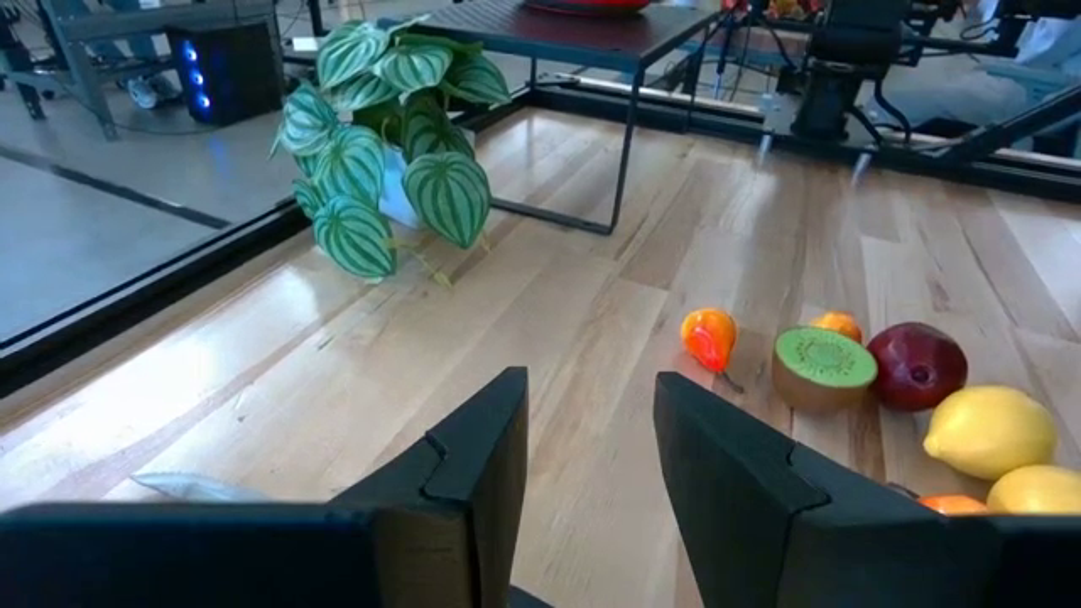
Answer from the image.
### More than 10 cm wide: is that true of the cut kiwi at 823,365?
No

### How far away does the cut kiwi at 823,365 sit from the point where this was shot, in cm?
28.0 cm

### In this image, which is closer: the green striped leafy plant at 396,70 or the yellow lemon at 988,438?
The yellow lemon

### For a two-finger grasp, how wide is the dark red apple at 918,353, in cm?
4.2 cm

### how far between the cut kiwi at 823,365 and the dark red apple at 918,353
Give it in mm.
50 mm

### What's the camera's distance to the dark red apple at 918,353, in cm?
28.1 cm

